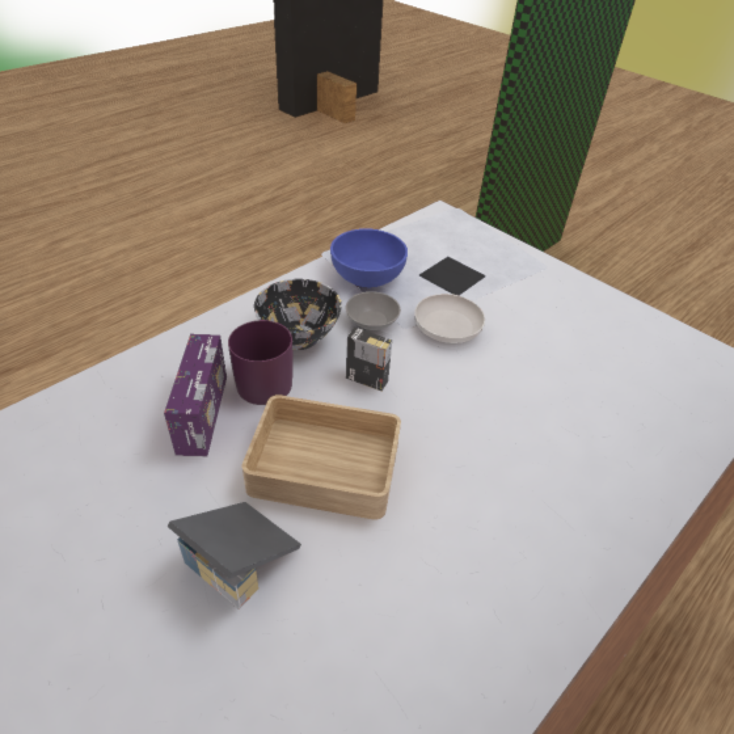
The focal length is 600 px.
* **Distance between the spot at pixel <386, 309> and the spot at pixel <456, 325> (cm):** 14 cm
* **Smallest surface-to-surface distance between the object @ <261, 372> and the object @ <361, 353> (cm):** 9 cm
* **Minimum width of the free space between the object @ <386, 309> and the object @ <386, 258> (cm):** 2 cm
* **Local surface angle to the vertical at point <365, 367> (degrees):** 0°
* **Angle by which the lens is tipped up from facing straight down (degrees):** 46°
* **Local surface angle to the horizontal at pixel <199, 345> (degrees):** 0°
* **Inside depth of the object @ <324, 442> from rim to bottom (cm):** 5 cm
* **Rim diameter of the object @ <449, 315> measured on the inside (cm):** 13 cm
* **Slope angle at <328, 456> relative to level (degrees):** 0°
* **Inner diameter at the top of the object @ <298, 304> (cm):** 15 cm
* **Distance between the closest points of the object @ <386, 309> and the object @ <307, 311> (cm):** 3 cm
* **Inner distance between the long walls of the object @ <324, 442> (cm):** 14 cm
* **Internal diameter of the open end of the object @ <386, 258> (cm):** 15 cm
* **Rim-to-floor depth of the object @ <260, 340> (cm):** 9 cm
